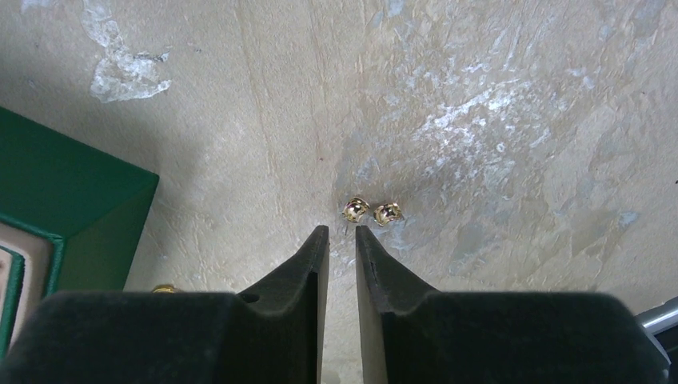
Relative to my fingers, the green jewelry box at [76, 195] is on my left.
